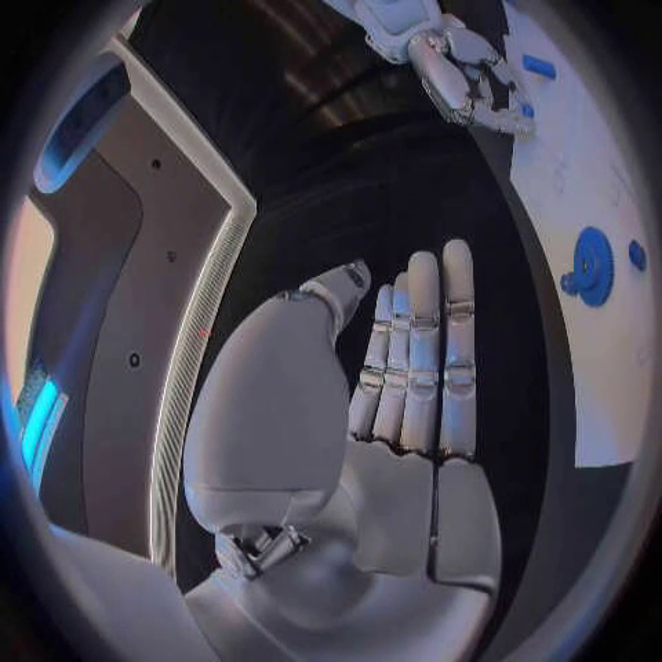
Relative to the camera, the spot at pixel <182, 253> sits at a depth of 44.3 in.
